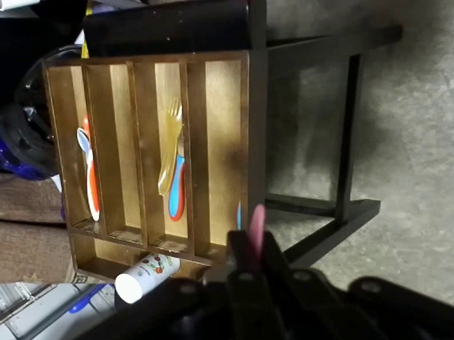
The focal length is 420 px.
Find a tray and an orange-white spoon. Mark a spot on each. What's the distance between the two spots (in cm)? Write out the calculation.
Tray: at (163, 58), depth ≈ 46.5 cm
Orange-white spoon: at (92, 186), depth ≈ 59.1 cm
Gap across the image ≈ 17.1 cm
Depth gap = 59.1 - 46.5 = 12.6 cm
Distance = √(gap across the image² + depth gap²) = √(17.1² + 12.6²) = 21.2 cm
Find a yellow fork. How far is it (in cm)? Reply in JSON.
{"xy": [170, 149], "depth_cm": 52.0}
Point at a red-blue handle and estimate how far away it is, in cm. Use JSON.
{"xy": [176, 191], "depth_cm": 52.5}
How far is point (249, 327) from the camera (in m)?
0.096
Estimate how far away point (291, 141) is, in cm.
114.4
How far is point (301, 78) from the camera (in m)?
1.077
